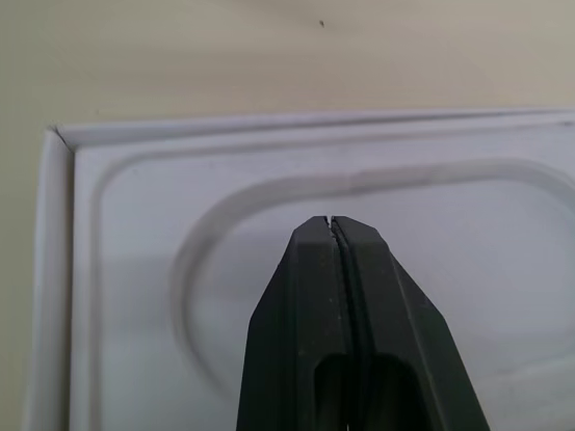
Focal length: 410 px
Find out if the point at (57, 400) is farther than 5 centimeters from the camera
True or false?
true
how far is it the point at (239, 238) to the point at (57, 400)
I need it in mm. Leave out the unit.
51
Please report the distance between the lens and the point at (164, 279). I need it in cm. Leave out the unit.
9.6
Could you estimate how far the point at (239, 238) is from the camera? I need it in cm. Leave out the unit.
10.6
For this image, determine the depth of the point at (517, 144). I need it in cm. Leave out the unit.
13.7
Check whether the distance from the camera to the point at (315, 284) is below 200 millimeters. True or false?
true
